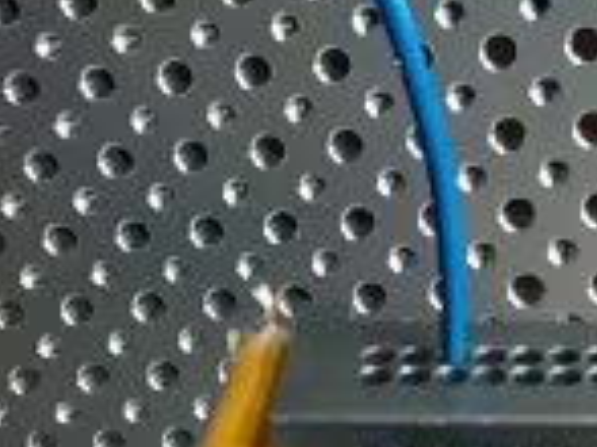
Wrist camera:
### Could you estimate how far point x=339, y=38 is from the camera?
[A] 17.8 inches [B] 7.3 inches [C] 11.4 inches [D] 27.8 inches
[C]

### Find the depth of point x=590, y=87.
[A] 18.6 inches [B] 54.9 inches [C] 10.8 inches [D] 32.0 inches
[C]

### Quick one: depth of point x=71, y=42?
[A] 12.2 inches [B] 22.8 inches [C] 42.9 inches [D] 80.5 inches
[A]

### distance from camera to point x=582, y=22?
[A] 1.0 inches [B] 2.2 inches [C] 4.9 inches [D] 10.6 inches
[D]

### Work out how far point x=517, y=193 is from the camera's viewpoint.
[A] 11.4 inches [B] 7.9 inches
[A]

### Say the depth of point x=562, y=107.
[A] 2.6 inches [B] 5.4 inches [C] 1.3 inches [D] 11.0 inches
[D]

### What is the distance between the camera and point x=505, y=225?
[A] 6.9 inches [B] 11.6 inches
[B]

